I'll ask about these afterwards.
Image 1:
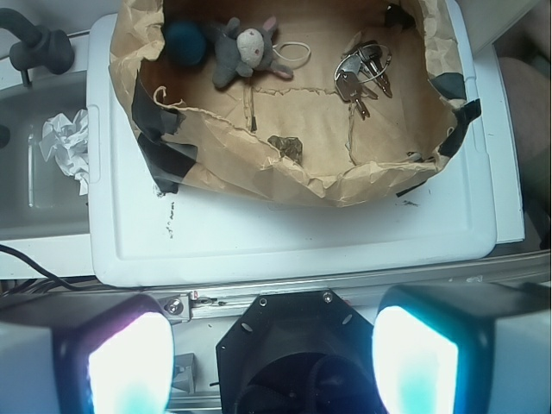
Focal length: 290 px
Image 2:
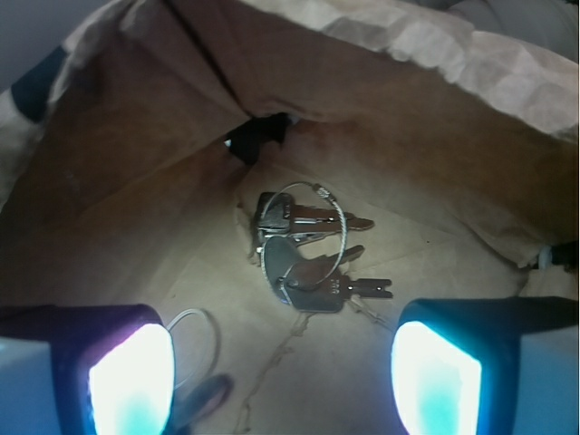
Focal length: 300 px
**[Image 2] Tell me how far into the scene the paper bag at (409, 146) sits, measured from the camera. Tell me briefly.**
Looks like 5.5 in.

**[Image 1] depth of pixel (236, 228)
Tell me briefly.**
Roughly 11.2 in.

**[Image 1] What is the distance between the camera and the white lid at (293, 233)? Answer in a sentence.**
I'd say 11.1 in.

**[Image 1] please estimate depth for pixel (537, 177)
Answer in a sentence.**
It's about 11.2 in away.

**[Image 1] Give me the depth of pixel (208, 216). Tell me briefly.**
Somewhere near 11.3 in.

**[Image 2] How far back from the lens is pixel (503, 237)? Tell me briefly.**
Close to 5.0 in.

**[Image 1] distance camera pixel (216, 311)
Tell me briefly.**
Somewhere near 11.1 in.

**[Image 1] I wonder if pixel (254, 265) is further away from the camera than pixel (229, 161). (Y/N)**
Y.

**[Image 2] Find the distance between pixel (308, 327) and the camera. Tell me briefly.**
Depth: 5.5 in.

